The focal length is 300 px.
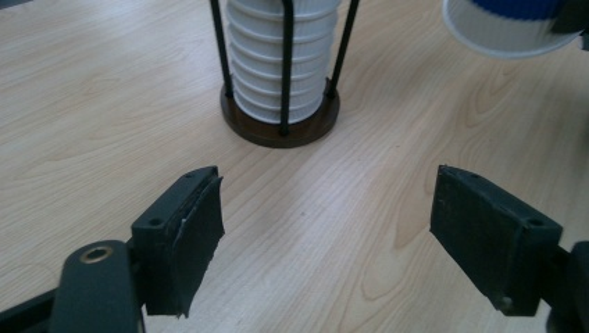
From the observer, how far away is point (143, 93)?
27.3 cm

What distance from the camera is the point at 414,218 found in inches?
8.72

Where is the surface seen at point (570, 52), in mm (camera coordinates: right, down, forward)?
(353, -147, 384)

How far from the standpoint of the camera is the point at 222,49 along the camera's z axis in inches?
8.96

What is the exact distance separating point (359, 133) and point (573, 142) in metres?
0.21

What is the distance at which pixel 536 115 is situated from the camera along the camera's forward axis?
303 millimetres

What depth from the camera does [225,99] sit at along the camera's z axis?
26.2 centimetres

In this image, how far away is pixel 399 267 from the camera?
0.20m

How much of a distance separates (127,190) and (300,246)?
130mm

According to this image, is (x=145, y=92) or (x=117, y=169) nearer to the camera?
(x=117, y=169)

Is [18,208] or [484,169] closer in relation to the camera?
[18,208]

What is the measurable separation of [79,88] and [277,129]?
18.6 cm

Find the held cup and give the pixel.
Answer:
(503, 28)

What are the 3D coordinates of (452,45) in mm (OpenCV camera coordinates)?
(195, -151, 371)

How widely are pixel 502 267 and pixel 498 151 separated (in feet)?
0.82

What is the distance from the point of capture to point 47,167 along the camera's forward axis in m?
0.22

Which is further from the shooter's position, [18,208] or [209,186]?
[18,208]

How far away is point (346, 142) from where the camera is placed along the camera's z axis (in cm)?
26.0
